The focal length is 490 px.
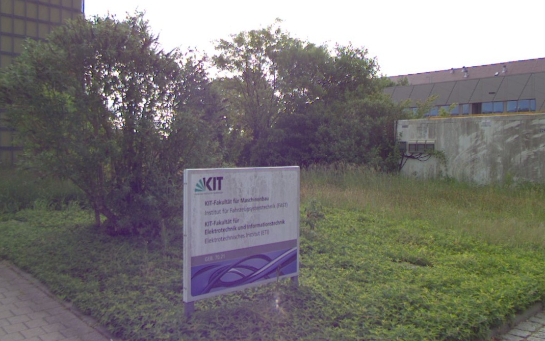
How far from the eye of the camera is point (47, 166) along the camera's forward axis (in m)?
5.67

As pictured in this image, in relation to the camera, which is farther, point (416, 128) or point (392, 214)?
point (416, 128)

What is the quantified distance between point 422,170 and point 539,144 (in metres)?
3.71

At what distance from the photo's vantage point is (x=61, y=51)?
550cm

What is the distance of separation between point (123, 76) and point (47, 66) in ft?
3.75

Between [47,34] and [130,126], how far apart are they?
1575 mm

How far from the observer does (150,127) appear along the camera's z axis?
644 cm

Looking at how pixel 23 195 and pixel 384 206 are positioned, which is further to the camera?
pixel 384 206

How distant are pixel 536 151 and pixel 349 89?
29.1ft

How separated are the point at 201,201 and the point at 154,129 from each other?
9.41 feet

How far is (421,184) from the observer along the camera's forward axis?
15912 millimetres

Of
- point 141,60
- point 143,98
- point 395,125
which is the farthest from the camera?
point 395,125

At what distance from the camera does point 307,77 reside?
69.7ft

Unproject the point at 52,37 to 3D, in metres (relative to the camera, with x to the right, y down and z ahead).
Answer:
(-2.75, -1.60, 5.79)

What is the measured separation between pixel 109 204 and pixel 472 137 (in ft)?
44.8

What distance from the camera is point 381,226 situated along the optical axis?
871 cm

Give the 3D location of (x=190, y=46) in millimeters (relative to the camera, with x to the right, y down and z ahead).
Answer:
(-1272, -1833, 7329)

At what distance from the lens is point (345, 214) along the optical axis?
9.54m

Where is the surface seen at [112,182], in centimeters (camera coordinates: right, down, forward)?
(-212, 15, 625)

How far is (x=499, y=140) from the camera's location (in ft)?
53.5

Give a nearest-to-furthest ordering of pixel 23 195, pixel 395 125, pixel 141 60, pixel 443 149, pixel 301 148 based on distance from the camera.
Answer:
pixel 141 60 → pixel 23 195 → pixel 443 149 → pixel 395 125 → pixel 301 148

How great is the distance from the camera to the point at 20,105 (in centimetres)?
512

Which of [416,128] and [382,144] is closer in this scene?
[416,128]
